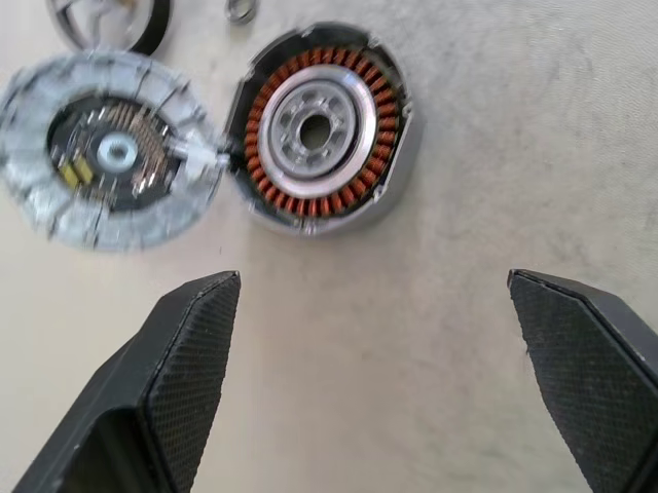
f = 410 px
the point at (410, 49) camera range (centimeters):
17.7
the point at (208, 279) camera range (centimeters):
9.2
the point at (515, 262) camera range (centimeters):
16.2
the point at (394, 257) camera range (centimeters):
18.1
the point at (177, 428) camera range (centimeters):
6.6
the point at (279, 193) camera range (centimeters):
18.1
